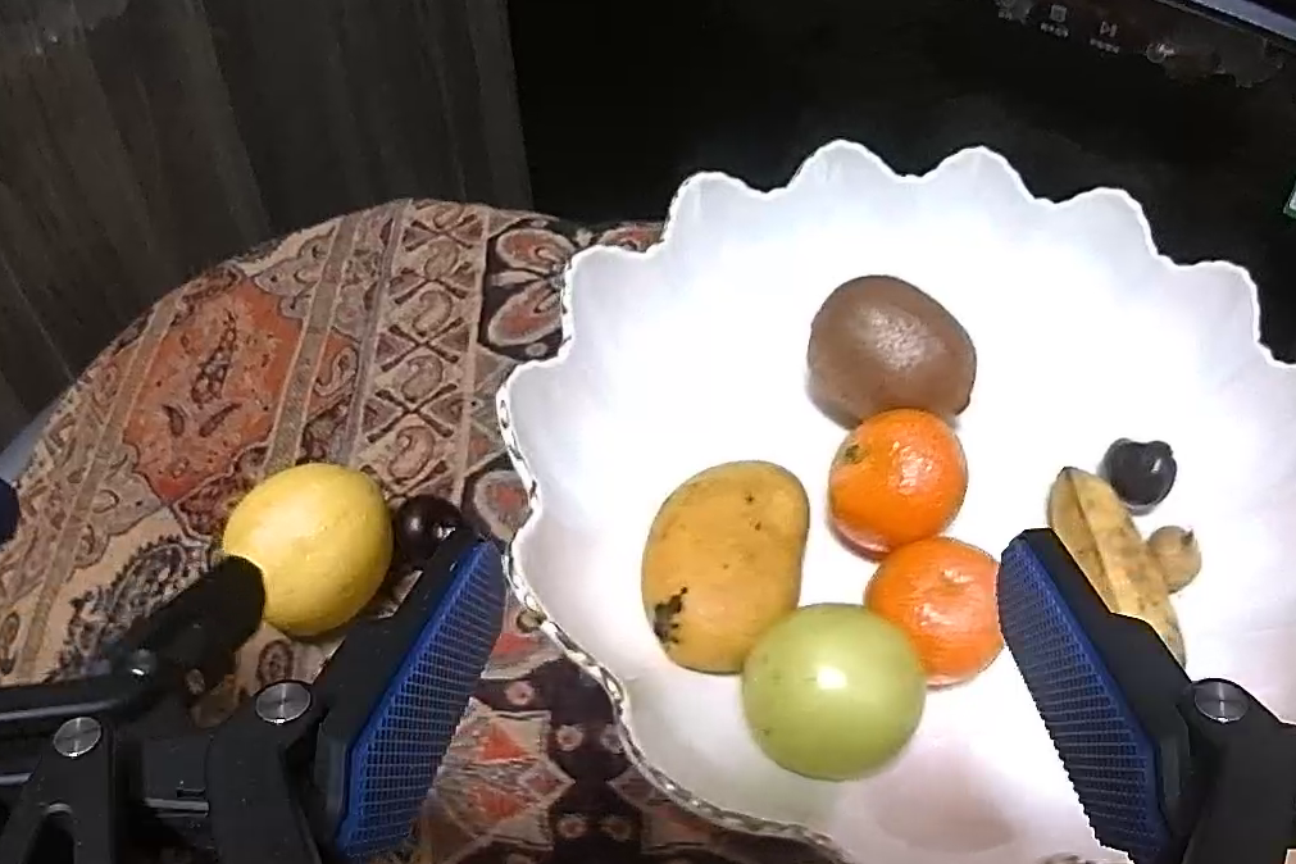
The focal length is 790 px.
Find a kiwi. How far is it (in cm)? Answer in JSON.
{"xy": [882, 342], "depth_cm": 27.0}
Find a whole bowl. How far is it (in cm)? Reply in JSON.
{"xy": [676, 372], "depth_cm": 29.2}
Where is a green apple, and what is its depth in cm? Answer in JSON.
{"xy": [833, 685], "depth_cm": 18.2}
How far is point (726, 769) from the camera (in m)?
0.172
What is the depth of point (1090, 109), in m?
0.389
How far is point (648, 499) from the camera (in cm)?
25.8
